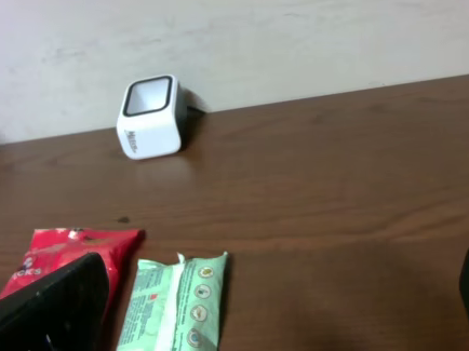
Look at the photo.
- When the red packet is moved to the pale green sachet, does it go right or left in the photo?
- right
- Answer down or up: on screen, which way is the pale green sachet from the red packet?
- down
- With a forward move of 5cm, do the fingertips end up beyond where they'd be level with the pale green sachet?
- no
